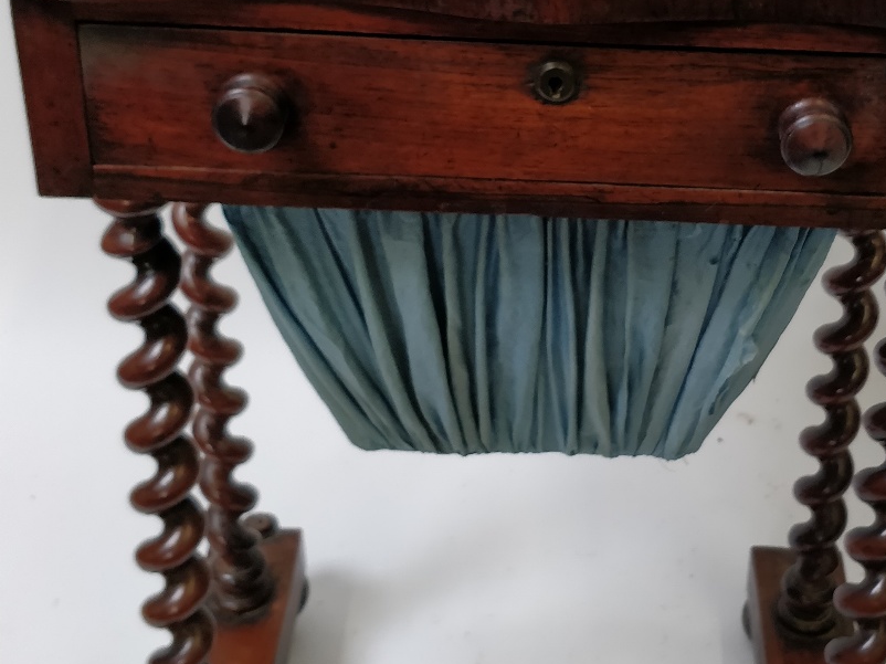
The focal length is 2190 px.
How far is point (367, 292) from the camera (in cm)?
130.0
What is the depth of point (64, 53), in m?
1.132
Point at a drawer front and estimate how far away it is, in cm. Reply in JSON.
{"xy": [514, 120], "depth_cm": 113.9}
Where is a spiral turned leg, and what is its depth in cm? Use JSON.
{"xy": [176, 509], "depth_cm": 129.4}
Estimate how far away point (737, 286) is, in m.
1.294
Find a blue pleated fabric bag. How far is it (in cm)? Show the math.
Location: (527, 325)
Endpoints: (267, 307), (781, 330)
Apparent size = √((781 - 267)² + (330 - 307)²) = 515 px
True size ≈ 30.8 cm
Depth = focal length · true size / apparent size = 2190 · 30.8 / 515 = 131.0 cm
